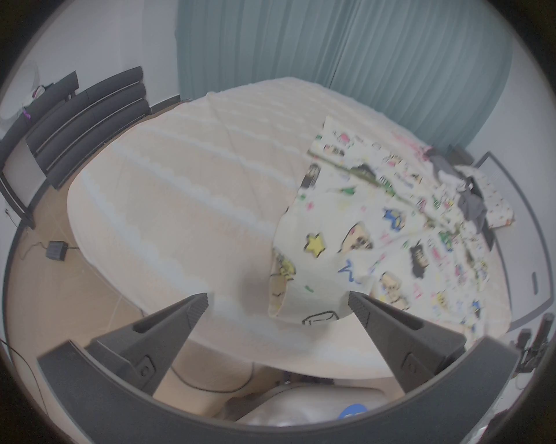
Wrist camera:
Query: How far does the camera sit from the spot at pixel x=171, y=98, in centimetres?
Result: 126.4 centimetres
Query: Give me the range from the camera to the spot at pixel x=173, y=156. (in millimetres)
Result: 176 millimetres
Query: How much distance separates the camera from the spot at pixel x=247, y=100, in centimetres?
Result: 35.5 centimetres
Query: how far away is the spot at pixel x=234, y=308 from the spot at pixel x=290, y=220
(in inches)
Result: 3.7 inches
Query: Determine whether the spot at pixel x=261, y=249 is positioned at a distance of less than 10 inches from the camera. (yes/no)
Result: yes
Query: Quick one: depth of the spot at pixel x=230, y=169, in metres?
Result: 0.179 metres
